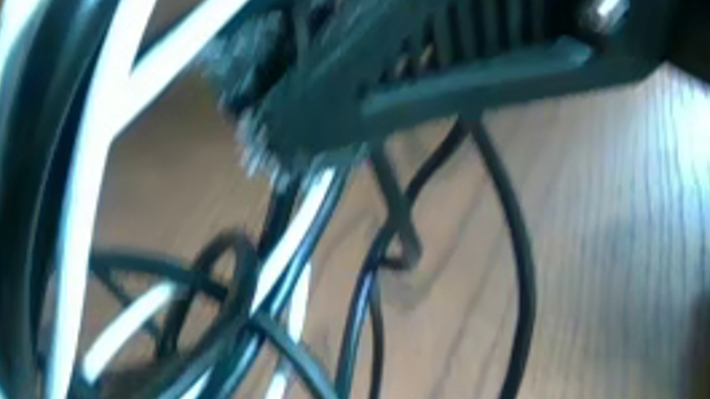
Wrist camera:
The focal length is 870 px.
Let me know the depth of the spot at [20, 204]. (Unit: mm)
Roughly 98 mm
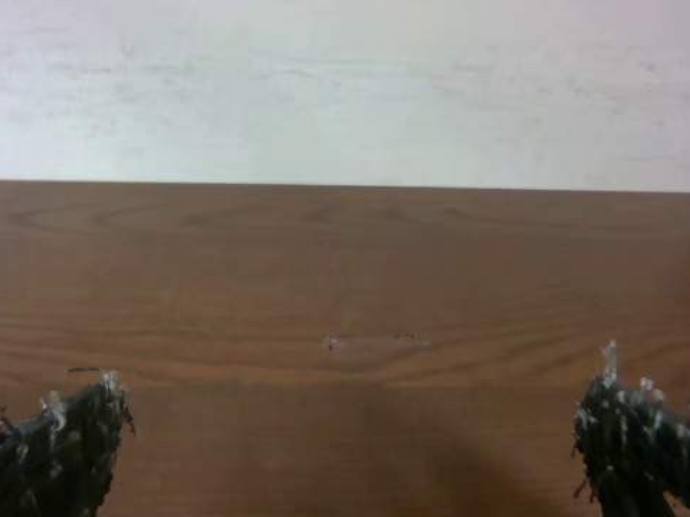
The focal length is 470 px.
Let me know the depth of the spot at [460, 230]. (Unit: mm)
Roughly 529 mm
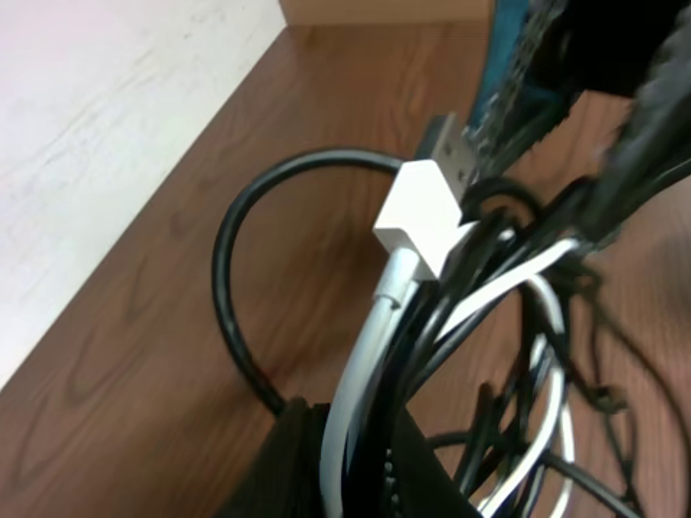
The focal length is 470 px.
Let me know the depth of the spot at [254, 446]. (Unit: mm)
Roughly 437 mm
